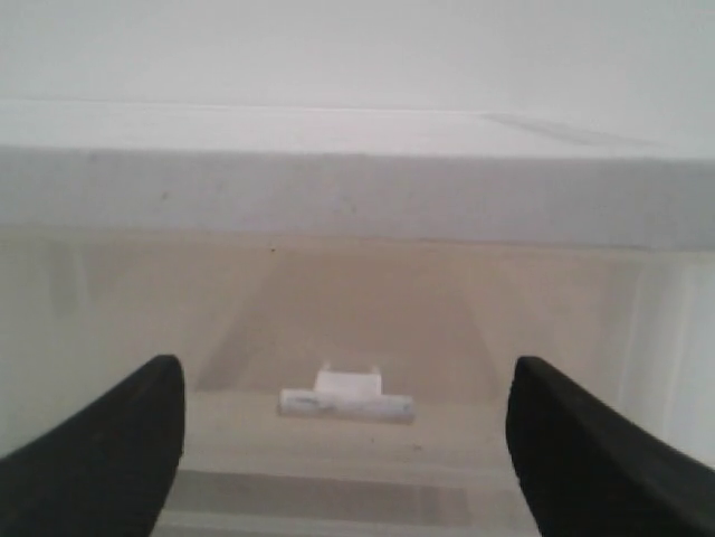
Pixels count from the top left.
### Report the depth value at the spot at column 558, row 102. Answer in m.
0.344

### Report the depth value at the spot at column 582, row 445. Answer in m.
0.087

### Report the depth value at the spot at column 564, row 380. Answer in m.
0.103

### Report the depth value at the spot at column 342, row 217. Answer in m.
0.115

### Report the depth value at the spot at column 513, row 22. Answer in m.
0.334

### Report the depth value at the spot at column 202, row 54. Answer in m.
0.353

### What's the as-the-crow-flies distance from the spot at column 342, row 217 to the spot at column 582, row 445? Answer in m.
0.060

